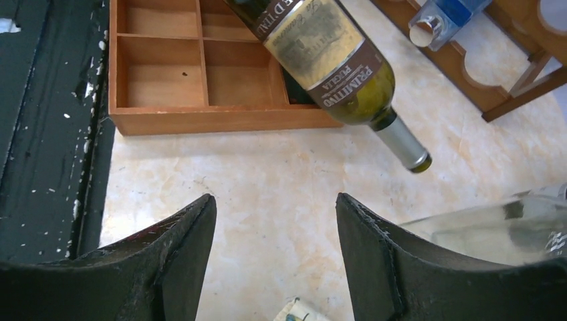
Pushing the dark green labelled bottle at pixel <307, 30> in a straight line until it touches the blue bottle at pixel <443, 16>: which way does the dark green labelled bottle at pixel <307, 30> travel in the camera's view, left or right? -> right
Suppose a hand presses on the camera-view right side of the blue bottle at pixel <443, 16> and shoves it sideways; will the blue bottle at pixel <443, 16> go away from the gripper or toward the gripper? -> toward the gripper
